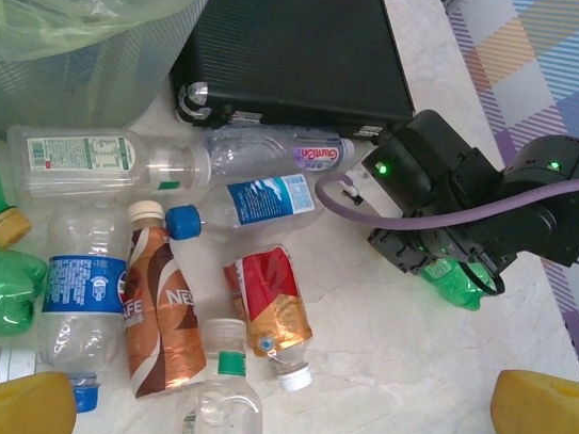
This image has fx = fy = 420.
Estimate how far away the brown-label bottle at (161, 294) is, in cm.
32.3
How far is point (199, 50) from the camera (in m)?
0.400
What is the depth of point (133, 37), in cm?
26.2
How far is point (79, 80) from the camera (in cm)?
28.3
